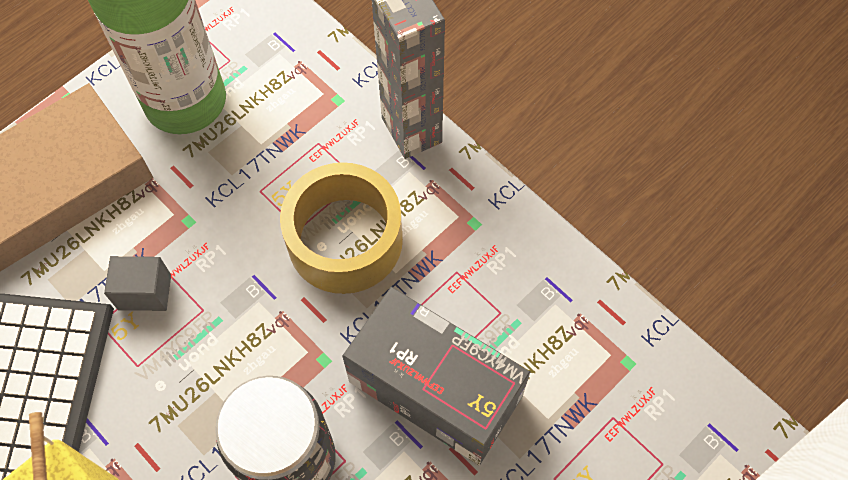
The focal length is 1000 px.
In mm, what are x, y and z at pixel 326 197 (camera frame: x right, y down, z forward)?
(-83, -36, 853)

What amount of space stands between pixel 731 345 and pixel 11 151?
52.43 inches

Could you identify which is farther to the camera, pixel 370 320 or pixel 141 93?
pixel 141 93

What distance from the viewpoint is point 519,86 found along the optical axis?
2.015 meters

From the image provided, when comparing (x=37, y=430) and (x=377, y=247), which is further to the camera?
(x=377, y=247)

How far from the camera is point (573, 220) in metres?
1.893

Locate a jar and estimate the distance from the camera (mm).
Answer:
[274,432], 669 mm

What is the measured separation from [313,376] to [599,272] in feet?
0.827

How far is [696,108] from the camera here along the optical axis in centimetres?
199.2

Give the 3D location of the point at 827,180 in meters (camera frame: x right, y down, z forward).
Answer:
(0.777, -0.115, 1.925)

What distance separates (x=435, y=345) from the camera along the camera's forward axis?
0.737 meters

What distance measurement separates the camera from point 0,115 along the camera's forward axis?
1994mm

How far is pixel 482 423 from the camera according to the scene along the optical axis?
713 mm

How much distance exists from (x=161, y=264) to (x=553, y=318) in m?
0.322

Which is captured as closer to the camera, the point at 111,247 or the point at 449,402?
the point at 449,402

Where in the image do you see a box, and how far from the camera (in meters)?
(410, 71), 0.762 meters

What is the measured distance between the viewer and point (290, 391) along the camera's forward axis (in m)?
0.681

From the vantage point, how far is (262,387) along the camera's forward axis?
0.682 metres

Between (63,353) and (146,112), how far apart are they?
0.731 ft
